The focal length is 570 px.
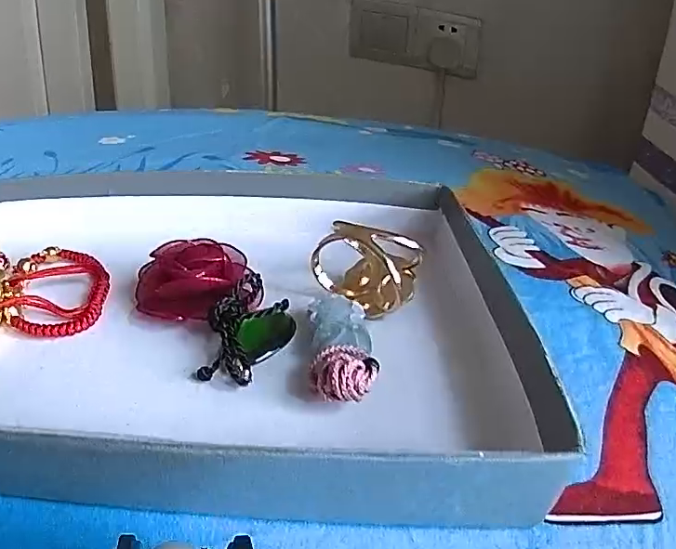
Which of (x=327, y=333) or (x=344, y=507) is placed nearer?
(x=344, y=507)

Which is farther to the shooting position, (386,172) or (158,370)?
(386,172)

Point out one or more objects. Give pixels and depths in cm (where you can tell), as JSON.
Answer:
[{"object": "red cord bracelet", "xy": [76, 305]}, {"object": "gold ring", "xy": [369, 267]}, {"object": "grey tray", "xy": [141, 467], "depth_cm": 12.5}, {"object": "pink-and-pale charm", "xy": [341, 360], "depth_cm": 17.2}, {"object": "green pendant", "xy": [258, 342], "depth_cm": 19.1}, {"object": "plug", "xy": [444, 40], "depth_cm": 73.7}]

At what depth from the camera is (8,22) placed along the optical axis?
29.86 inches

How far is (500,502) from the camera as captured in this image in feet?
0.457

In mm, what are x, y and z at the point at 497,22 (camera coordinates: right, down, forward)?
(234, -348, 714)

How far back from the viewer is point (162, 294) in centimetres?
20.1

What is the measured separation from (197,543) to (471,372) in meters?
0.114

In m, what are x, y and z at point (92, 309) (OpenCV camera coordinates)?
(-0.092, 0.011, 0.203)

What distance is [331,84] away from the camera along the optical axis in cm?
79.5

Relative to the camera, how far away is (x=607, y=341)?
0.805 ft

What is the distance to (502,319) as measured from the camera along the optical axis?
0.660 ft

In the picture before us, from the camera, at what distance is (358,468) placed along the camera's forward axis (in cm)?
12.8

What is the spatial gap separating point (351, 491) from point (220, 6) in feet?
2.575

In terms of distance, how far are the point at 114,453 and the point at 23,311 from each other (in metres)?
0.112

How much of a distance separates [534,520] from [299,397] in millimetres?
83

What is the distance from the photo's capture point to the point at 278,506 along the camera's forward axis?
13.6 cm

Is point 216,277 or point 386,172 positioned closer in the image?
point 216,277
